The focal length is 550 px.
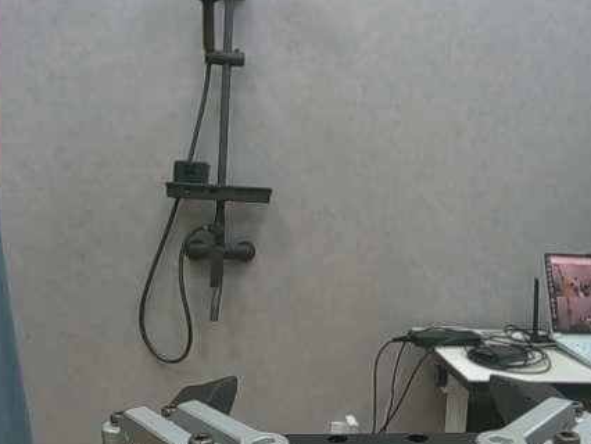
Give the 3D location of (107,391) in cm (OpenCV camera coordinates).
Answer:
(-54.1, 49.3, 159.4)

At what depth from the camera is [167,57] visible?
5.172 feet

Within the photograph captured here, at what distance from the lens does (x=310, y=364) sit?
1.619 meters

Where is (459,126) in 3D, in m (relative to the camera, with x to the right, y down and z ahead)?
(0.489, -0.281, 1.618)

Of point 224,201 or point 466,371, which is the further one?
point 224,201

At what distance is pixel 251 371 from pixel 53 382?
562 millimetres

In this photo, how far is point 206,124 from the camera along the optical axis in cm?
158.4

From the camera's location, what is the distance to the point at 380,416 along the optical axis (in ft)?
5.304

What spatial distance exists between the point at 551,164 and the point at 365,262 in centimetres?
64.6

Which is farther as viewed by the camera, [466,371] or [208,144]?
[208,144]

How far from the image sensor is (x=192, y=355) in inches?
63.14

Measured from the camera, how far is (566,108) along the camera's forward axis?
1630 millimetres

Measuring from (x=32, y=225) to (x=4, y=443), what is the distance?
116.6 centimetres

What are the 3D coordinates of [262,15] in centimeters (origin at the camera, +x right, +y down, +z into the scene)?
(-8.7, -57.3, 158.5)

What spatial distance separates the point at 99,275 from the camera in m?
1.584

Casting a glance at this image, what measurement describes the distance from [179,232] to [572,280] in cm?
110.2

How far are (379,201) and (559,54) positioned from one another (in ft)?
2.308

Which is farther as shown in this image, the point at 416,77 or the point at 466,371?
the point at 416,77

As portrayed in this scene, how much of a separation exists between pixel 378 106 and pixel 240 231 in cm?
53.7

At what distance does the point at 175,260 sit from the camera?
1591 millimetres

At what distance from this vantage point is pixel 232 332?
1.605 m
